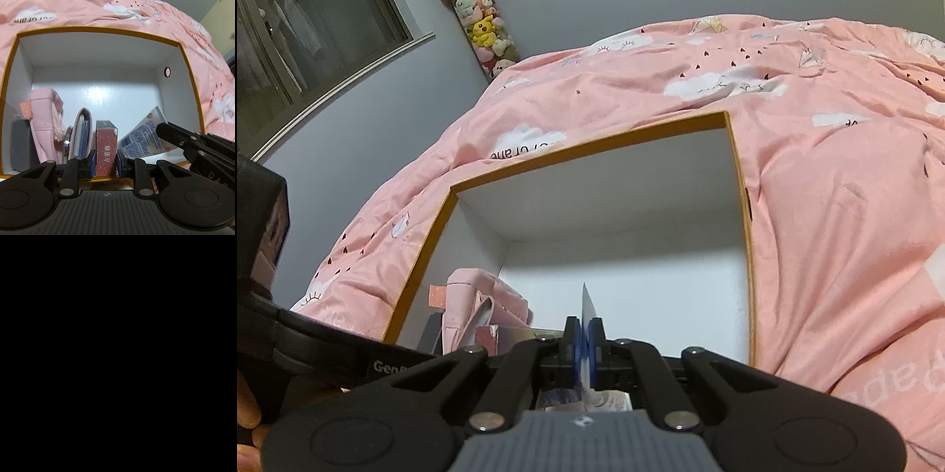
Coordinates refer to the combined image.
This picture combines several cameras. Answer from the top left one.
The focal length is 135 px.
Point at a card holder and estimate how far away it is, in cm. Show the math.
Pixel: (82, 135)
Opposite edges: (71, 133), (92, 136)
Size in the image = √((92 - 71)² + (136 - 133)²) = 21 px
Real size ≈ 2.5 cm
Distance from the camera = focal length · real size / size in the image = 135 · 2.5 / 21 = 16.1 cm
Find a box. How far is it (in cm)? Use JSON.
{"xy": [99, 48], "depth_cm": 22.8}
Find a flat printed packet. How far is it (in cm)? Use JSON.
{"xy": [144, 139], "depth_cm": 18.1}
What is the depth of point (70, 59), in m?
0.250
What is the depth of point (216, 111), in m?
0.256
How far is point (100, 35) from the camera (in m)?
0.193
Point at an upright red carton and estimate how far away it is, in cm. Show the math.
Pixel: (106, 144)
Opposite edges: (95, 148), (116, 148)
Size in the image = 116 - 95 = 21 px
Real size ≈ 2.2 cm
Distance from the camera = focal length · real size / size in the image = 135 · 2.2 / 21 = 14.1 cm
